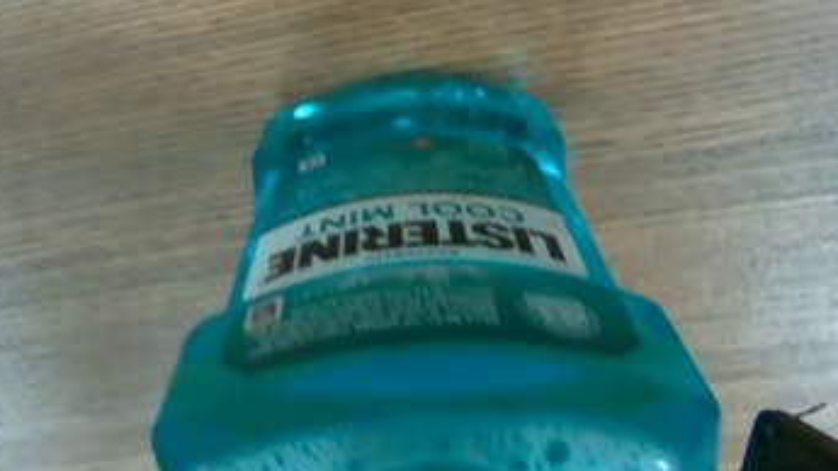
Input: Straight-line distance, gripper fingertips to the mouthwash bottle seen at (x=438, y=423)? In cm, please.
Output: Approximately 1.9 cm.
